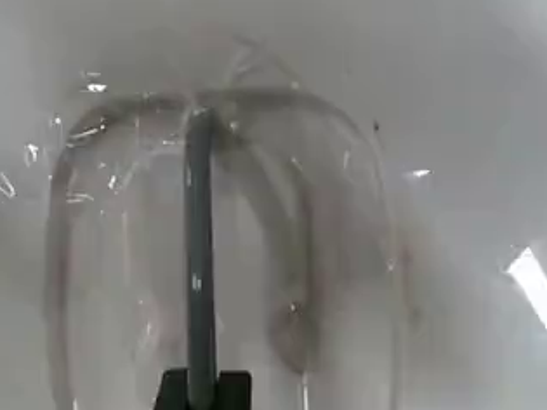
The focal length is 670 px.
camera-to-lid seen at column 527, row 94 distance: 17cm
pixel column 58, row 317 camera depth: 20cm
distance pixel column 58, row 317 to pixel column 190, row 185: 6cm
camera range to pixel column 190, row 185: 18cm
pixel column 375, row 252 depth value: 19cm
